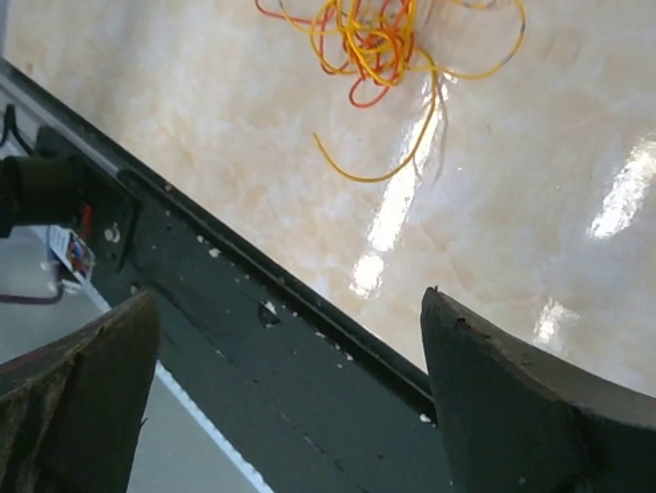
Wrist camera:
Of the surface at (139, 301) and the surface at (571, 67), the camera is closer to the surface at (139, 301).
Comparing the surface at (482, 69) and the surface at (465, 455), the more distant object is the surface at (482, 69).
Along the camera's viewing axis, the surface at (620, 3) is 210 mm out.
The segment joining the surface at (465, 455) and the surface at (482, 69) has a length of 191 mm.
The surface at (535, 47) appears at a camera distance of 232 mm.
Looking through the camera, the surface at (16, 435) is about 70 mm away.
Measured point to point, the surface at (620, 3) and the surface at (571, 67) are 29 mm apart.
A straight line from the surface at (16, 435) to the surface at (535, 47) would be 240 mm long.
